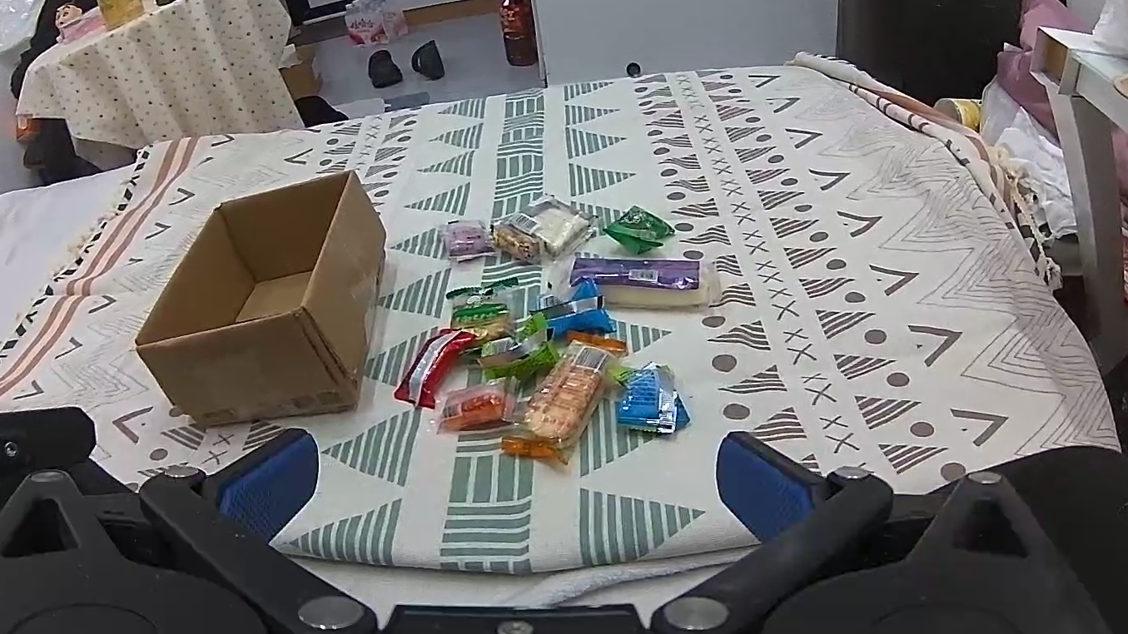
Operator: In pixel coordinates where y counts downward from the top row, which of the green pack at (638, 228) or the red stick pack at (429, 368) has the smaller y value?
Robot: the green pack
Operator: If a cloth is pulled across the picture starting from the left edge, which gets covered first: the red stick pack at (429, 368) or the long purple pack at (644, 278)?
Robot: the red stick pack
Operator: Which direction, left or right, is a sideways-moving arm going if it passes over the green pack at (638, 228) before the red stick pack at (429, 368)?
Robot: left
